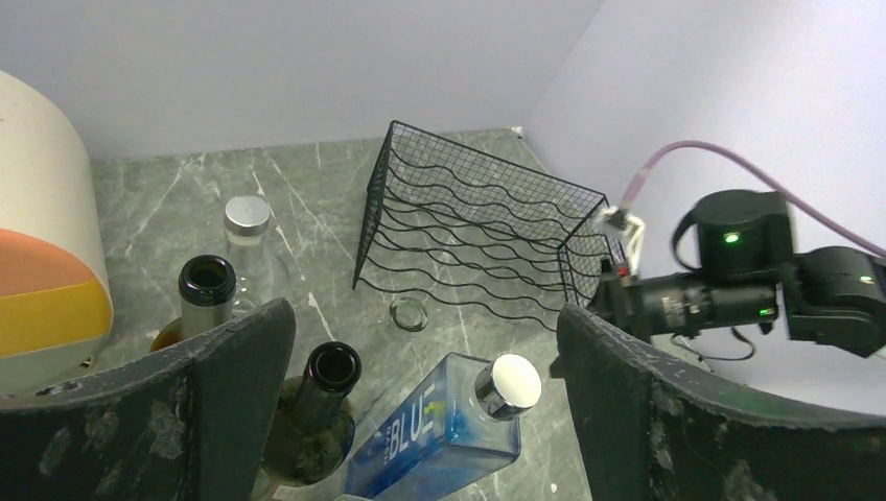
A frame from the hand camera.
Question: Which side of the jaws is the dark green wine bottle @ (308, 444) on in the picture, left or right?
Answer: left

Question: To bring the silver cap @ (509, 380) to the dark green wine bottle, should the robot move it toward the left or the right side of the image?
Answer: left

